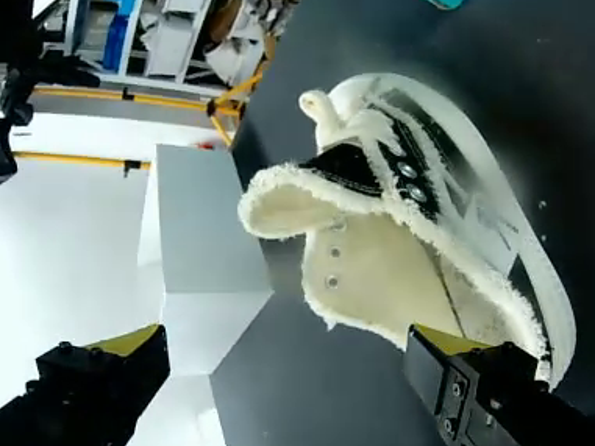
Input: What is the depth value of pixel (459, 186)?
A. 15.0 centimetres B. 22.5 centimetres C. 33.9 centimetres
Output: A
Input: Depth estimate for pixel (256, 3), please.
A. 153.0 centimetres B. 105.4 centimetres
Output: A
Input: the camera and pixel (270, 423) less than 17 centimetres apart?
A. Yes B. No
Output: B
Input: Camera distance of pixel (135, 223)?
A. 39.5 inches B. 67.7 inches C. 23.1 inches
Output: B
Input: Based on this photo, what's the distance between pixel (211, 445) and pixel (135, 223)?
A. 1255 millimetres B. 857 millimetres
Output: A
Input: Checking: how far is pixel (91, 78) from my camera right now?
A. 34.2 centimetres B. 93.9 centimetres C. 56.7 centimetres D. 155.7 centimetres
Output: D
